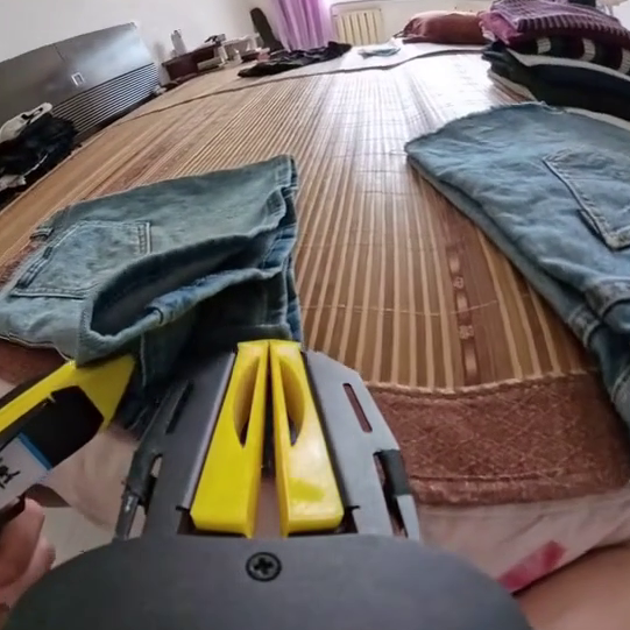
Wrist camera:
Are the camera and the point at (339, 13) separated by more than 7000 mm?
no

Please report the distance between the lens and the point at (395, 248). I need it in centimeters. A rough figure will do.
approximately 33 cm

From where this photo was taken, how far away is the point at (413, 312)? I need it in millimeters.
approximately 275 mm

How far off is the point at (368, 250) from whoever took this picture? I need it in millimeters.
approximately 336 mm

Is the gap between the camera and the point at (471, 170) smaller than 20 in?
yes

